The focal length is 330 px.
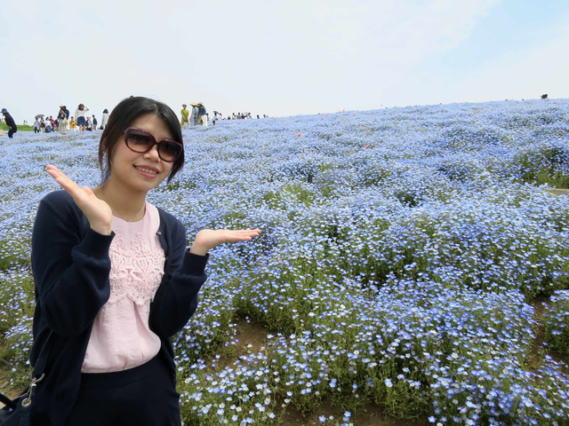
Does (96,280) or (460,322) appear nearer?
(96,280)

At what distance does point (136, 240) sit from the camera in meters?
1.59

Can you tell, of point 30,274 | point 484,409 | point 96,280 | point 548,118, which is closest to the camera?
point 96,280

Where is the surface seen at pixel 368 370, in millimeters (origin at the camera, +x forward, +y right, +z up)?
(2529, 636, -1194)

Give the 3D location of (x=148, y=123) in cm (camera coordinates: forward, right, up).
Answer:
(151, -62, 40)

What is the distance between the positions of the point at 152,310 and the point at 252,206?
4.12 metres

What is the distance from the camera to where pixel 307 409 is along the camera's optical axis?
8.16 feet

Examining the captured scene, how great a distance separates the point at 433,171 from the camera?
24.0 ft

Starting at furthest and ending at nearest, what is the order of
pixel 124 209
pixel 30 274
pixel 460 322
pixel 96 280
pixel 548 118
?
pixel 548 118
pixel 30 274
pixel 460 322
pixel 124 209
pixel 96 280

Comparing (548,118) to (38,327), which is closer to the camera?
(38,327)

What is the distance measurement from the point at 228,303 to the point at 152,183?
85.7 inches

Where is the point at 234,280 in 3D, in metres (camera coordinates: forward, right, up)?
(3.82, -0.57, -0.77)

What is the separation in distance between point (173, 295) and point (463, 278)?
3.15 metres

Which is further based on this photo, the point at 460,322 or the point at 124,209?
the point at 460,322

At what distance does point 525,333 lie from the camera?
2863 mm

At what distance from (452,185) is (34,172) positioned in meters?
12.2

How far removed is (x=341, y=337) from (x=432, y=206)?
3151mm

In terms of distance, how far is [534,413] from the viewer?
2064mm

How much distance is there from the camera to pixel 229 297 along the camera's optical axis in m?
3.45

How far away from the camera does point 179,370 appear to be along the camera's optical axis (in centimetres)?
272

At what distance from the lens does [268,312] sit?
11.3ft

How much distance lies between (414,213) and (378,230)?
622 millimetres

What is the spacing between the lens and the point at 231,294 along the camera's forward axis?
11.7 feet
